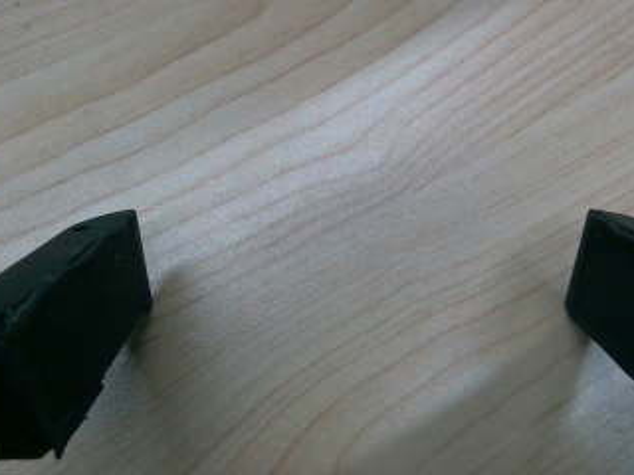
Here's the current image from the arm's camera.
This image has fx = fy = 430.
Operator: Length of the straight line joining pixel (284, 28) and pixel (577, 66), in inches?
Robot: roughly 3.4in
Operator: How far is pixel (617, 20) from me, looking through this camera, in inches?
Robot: roughly 5.1in
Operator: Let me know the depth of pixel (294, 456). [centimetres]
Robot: roughly 8.7cm
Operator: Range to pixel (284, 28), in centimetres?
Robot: roughly 12.9cm
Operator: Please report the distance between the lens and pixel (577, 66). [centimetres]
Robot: roughly 12.4cm
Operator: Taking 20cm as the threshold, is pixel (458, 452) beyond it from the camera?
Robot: no
